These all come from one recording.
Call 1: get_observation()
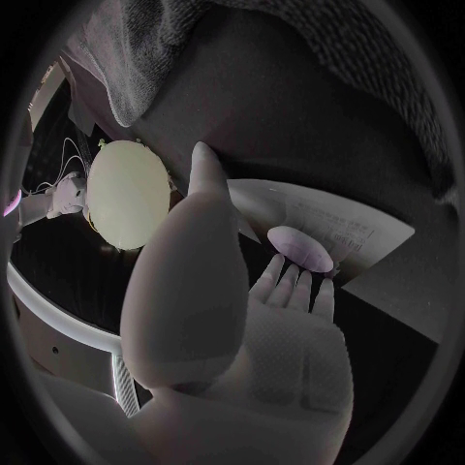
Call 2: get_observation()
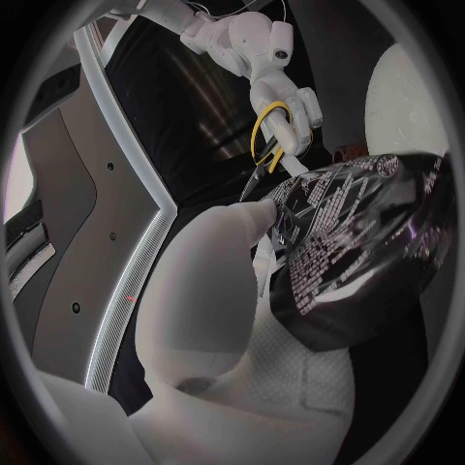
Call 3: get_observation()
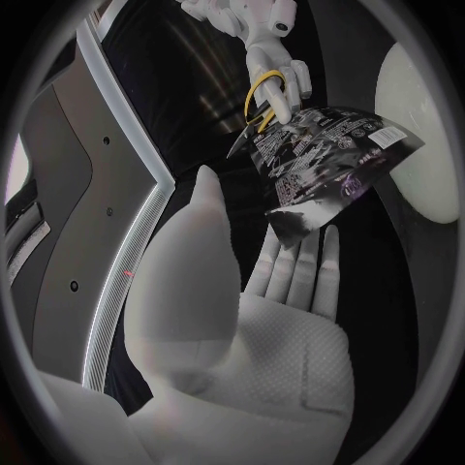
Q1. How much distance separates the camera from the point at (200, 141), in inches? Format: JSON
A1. {"answer_in": 46}

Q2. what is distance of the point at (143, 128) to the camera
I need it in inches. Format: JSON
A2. {"answer_in": 40}

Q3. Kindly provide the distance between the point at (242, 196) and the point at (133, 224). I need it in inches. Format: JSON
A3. {"answer_in": 46}

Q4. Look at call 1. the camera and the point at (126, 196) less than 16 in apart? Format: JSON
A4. {"answer": true}

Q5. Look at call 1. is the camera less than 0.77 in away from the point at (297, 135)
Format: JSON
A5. {"answer": false}

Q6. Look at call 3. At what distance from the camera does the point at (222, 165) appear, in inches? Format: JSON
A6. {"answer_in": 49}

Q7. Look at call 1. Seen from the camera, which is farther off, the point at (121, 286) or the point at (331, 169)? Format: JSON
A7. {"answer": "point at (121, 286)"}

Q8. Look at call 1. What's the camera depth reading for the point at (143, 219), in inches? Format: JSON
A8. {"answer_in": 8}

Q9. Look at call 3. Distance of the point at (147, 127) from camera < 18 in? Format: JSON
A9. {"answer": false}

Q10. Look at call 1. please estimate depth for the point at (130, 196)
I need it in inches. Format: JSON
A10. {"answer_in": 7}

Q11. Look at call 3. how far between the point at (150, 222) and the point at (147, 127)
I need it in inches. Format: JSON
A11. {"answer_in": 33}

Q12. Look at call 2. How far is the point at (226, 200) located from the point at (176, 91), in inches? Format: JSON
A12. {"answer_in": 37}

